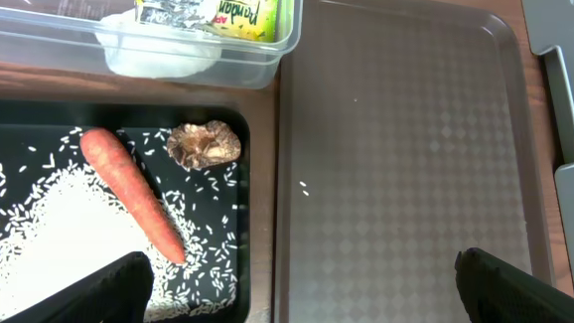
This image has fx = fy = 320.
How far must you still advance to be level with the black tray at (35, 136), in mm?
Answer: 184 mm
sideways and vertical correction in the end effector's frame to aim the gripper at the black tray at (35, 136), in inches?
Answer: 9.2 in left, 1.5 in down
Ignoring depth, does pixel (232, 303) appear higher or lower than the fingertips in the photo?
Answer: lower
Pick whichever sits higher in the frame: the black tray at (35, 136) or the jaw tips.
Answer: the black tray at (35, 136)
